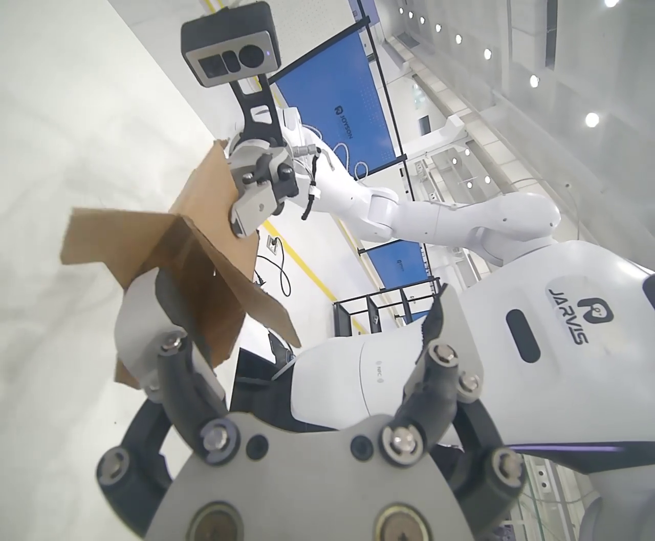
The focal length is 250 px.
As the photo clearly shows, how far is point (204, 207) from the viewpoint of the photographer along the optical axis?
0.131 meters

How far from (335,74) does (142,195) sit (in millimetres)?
2793

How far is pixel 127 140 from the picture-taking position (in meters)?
0.362

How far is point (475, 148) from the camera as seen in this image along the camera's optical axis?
178.63 inches

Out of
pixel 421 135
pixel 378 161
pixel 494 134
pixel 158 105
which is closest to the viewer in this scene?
pixel 158 105

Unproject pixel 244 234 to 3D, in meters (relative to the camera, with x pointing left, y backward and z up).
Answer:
(0.046, -0.165, 0.027)

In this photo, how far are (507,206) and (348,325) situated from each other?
233.1 centimetres

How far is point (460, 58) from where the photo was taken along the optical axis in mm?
4382

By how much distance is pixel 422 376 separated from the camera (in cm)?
7.7

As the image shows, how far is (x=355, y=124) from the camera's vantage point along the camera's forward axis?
107.07 inches

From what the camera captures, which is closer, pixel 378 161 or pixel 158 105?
pixel 158 105

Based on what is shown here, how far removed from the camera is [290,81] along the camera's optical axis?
2.457 meters

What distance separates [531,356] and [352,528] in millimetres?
350

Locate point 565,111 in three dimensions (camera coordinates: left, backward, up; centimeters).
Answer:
(-358.3, -309.6, 230.3)

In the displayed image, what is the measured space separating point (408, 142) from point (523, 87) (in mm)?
1951

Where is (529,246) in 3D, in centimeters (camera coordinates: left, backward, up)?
(-37.3, -40.4, 4.8)

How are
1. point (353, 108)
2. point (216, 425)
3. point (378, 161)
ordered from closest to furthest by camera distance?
point (216, 425), point (353, 108), point (378, 161)

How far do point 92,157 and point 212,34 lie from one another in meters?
0.270

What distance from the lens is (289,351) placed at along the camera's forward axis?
1036 mm

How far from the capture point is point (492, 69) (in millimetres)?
3924

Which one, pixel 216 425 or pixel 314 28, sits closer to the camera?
pixel 216 425

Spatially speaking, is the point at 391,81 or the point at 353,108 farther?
the point at 391,81

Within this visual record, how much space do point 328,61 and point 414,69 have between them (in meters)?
3.770
